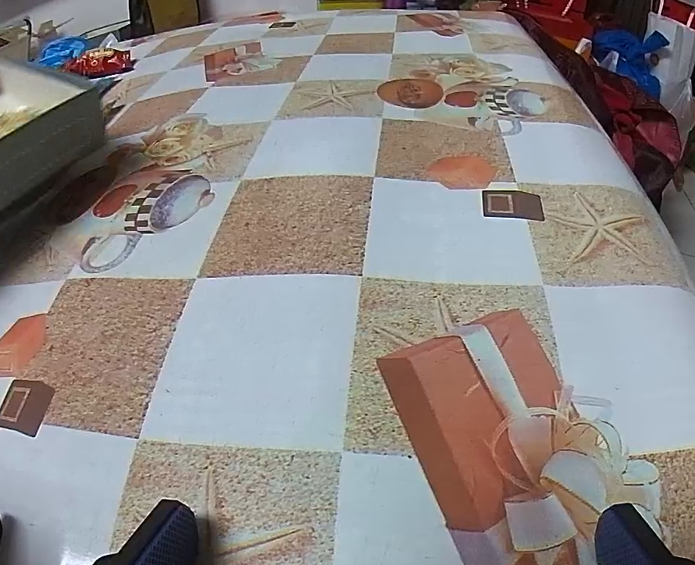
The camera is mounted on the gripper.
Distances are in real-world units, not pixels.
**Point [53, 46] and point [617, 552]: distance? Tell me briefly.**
Best guess: 69.2 cm.

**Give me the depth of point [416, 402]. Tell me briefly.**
Around 12.9 cm.

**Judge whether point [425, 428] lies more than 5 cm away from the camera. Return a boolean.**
True

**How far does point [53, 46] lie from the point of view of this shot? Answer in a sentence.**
The depth is 47.5 cm.

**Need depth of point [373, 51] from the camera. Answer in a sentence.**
It's about 35.5 cm away.

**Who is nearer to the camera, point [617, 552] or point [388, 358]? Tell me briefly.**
Point [617, 552], I think.

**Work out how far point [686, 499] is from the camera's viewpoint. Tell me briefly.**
About 9.6 cm from the camera.

